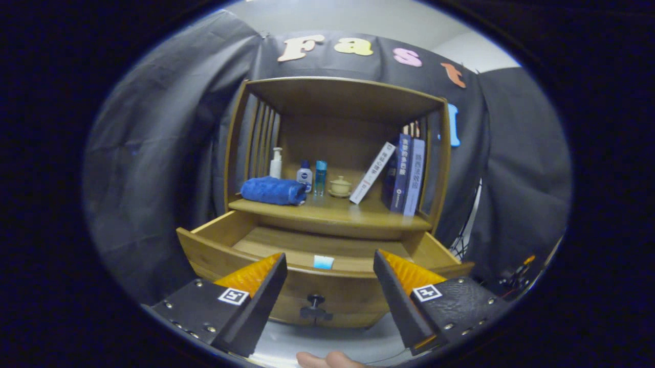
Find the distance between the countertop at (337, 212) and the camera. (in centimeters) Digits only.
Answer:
43.4
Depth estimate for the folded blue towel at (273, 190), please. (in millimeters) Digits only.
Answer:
414
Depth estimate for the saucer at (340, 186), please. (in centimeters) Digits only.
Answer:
59.2
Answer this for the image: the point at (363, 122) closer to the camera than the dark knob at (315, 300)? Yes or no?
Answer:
no
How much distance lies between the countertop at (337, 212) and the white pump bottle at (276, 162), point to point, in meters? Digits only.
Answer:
0.325
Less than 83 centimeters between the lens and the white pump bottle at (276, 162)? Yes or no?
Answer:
yes
